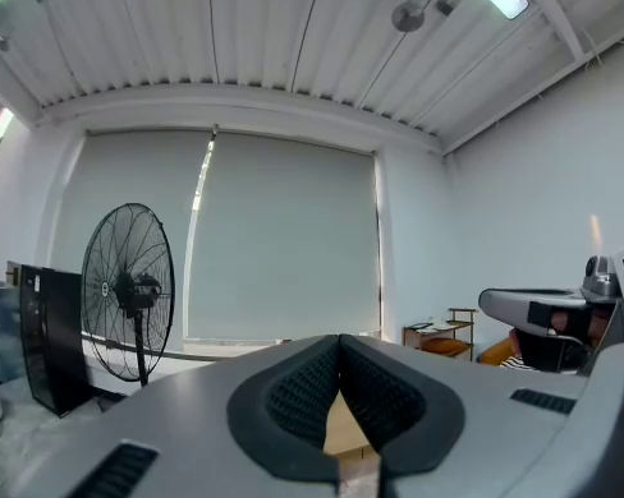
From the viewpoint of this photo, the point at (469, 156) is 78.2 in away.
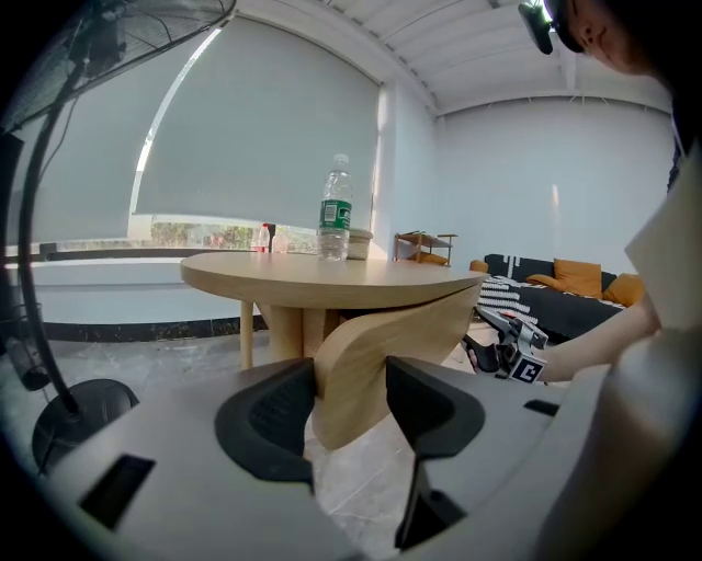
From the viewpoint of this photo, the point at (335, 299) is 3.8 in away.
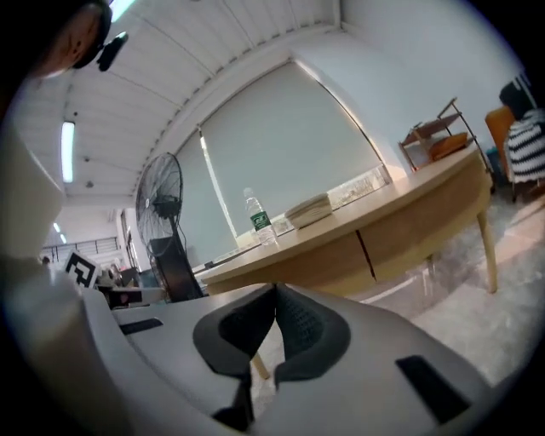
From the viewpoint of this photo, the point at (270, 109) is 55.6 in away.
